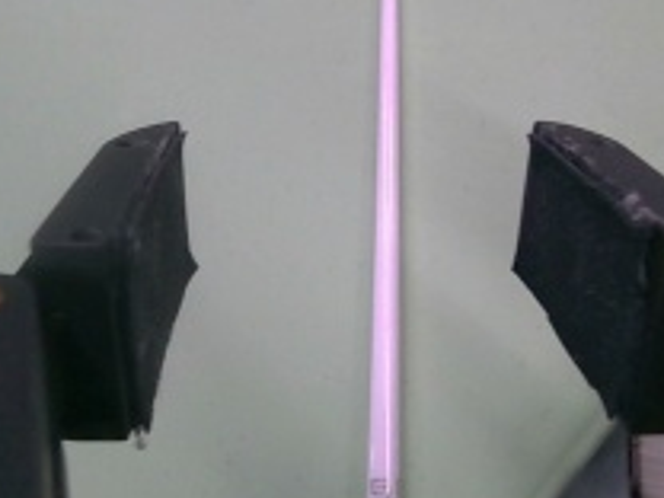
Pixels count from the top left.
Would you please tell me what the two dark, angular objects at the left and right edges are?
They appear to be the jaws of the gripper that the camera is mounted on.
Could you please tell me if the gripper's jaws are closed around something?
No, they're open.
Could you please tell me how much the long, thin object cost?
I'm sorry, but the photo can't show what it cost.
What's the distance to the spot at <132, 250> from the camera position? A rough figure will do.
approx. 8 cm
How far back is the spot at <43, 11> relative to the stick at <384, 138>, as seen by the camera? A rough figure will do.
approx. 9 cm
